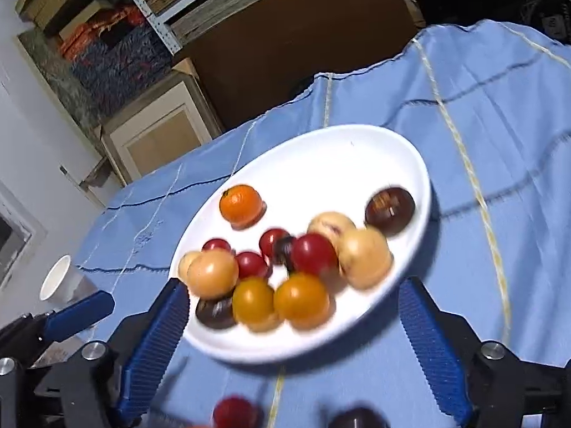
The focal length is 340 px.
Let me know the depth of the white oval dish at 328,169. 0.354 metres
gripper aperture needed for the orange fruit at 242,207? 0.044 metres
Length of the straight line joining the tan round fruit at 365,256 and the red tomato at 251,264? 0.106 metres
